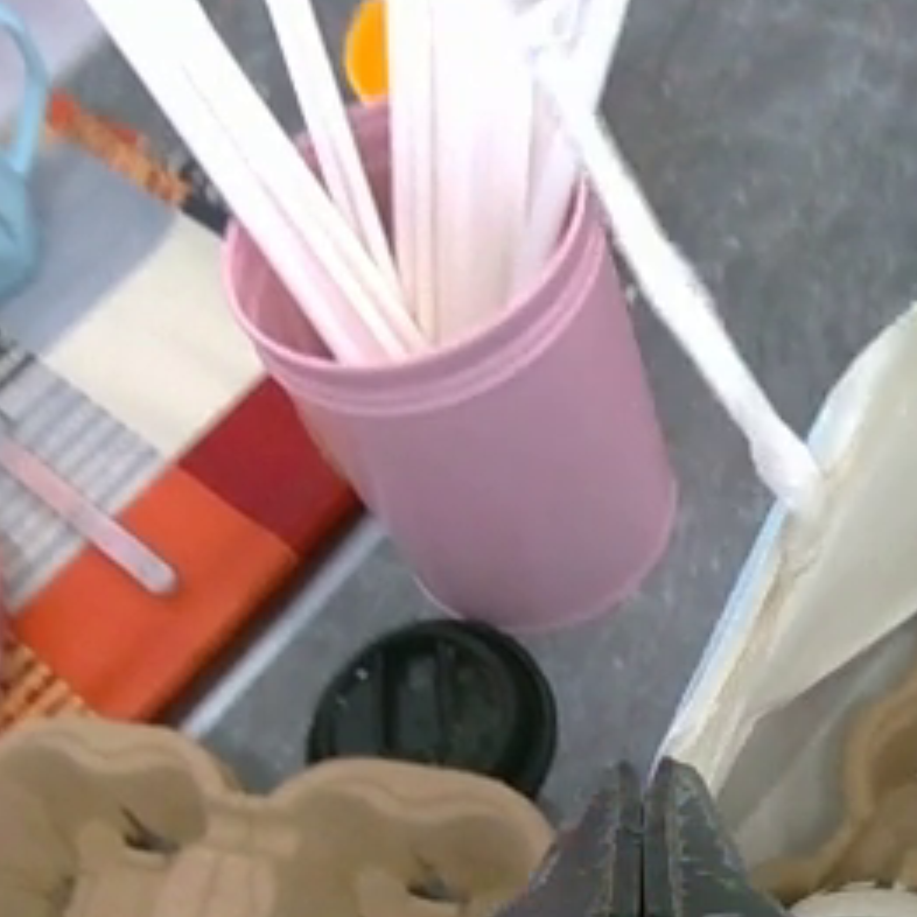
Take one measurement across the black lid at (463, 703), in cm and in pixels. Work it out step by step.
Real size: about 8.3 cm
Edges: (331, 682), (555, 718)
Size in pixels = sqrt((555 - 331)^2 + (718 - 682)^2) = 227 px
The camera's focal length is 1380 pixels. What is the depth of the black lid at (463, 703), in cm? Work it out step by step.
Distance from the camera = focal length * real size / size in pixels = 1380 * 8.3 / 227 = 50.5 cm
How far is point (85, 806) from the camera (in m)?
0.455
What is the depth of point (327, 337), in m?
0.415
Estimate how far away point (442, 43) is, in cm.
38.0
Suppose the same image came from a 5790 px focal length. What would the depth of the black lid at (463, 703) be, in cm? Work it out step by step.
Distance from the camera = focal length * real size / size in pixels = 5790 * 8.3 / 227 = 211.7 cm
